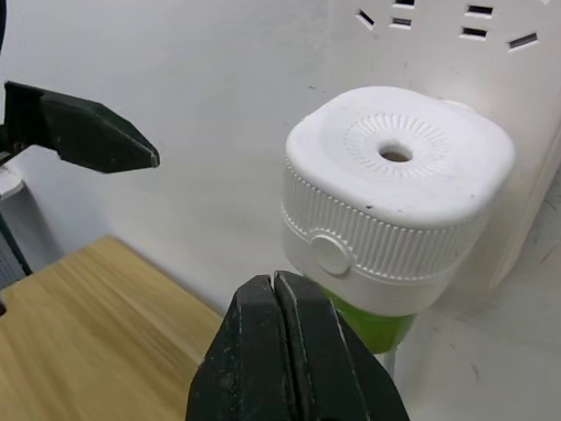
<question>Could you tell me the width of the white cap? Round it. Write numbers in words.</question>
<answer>two inches</answer>
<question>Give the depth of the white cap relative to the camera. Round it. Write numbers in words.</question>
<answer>four inches</answer>
